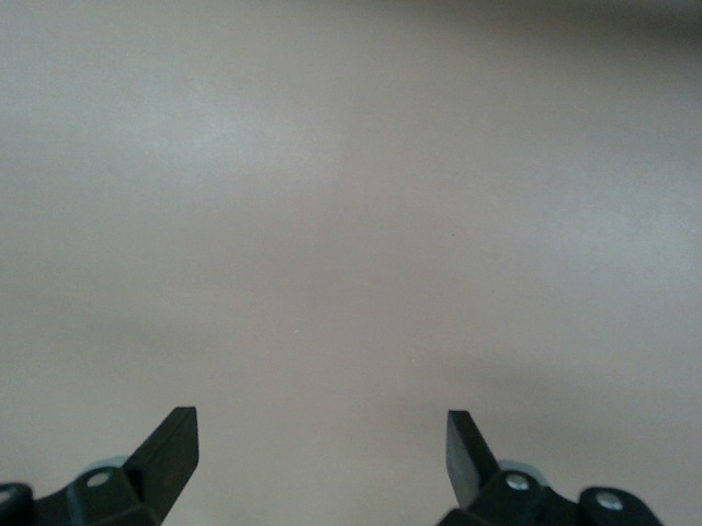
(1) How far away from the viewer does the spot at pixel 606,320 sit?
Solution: 54.0 cm.
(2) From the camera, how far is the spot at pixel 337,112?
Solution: 53.9 cm.
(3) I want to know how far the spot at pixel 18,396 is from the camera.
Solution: 59.5 cm.
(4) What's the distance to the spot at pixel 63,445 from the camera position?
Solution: 59.7 cm.
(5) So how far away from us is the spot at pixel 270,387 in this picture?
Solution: 57.3 cm.
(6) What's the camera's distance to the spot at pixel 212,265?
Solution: 56.4 cm.
